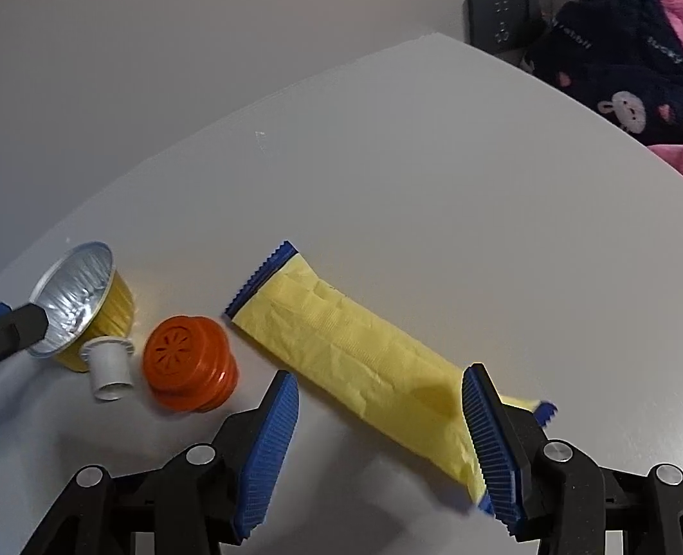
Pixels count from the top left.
Which lies at a shorter distance from the camera: the round orange vented lid at pixel (189,372) or the spot at pixel (113,326)? round orange vented lid at pixel (189,372)
how far behind the spot at pixel (264,269), depth-wise, is the spot at pixel (264,208)? [inches] Number only. 1.8
Is the small grey plastic cap at pixel (109,366) in excess of 15 inches from the lens? No
I wonder if the grey table at pixel (445,181) is further away from the camera than the spot at pixel (529,521). Yes
How much is the distance from the small grey plastic cap at pixel (109,366) to the grey table at pixel (445,181)? [inches] Number only. 8.2
